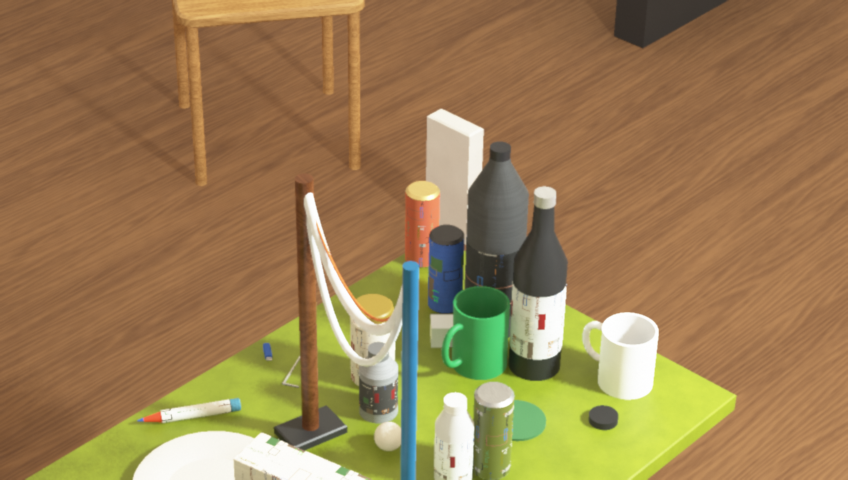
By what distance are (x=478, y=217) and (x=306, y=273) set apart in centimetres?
34.1

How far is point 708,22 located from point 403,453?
10.302 ft

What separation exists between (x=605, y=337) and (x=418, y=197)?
399 millimetres

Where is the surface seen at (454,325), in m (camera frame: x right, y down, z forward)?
(0.043, 0.122, 2.586)

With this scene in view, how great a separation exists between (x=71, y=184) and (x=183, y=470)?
2.082 meters

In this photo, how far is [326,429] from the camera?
99.13 inches

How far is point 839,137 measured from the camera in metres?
4.660

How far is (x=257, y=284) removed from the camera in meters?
4.092

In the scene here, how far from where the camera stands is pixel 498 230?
260.3 centimetres

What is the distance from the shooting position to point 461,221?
420.3 cm

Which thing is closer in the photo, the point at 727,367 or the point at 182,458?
the point at 182,458

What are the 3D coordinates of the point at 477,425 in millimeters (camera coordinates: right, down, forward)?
(71, 246, 2413)

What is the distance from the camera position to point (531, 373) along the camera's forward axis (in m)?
2.629

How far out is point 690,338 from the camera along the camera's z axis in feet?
12.962

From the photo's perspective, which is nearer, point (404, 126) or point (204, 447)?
point (204, 447)

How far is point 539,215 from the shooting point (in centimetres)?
250.4

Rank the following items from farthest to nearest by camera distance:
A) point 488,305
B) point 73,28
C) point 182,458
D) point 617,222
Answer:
point 73,28 > point 617,222 > point 488,305 > point 182,458
